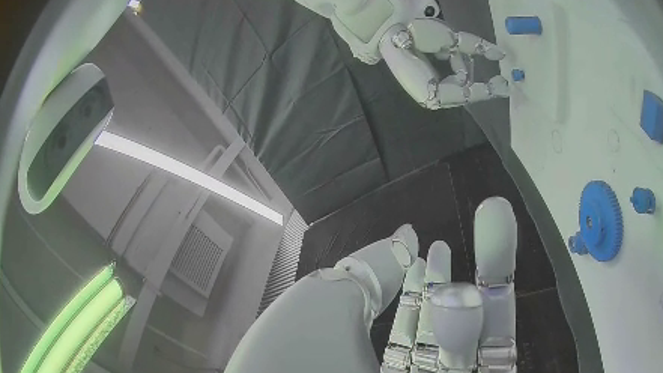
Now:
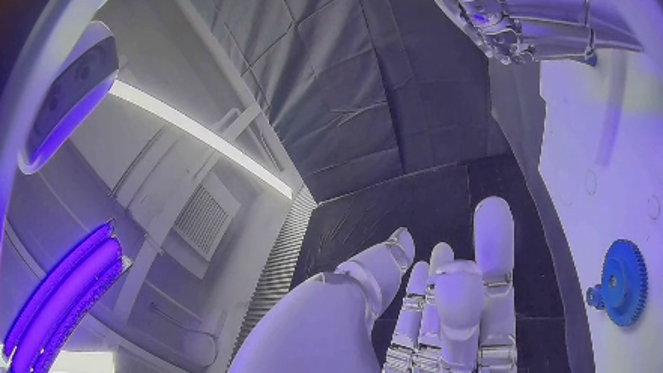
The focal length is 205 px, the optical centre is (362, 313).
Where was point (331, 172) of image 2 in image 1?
[318, 192]
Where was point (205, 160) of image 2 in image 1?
[195, 199]
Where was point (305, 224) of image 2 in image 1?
[299, 247]
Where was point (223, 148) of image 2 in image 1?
[211, 185]
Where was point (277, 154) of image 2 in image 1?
[264, 183]
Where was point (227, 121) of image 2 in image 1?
[213, 158]
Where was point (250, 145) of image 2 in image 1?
[237, 179]
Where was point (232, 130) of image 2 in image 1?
[218, 166]
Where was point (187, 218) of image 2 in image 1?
[182, 259]
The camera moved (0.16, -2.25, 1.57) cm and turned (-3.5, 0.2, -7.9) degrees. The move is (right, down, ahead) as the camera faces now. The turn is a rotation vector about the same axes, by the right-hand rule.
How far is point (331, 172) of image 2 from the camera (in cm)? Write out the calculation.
Match in image 1: (318, 192)
Lens distortion: too large to triangulate
Depth by eye ≈ 121.3 cm
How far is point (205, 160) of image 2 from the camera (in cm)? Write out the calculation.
Match in image 1: (195, 199)
Lens distortion: too large to triangulate
Depth by eye ≈ 111.2 cm
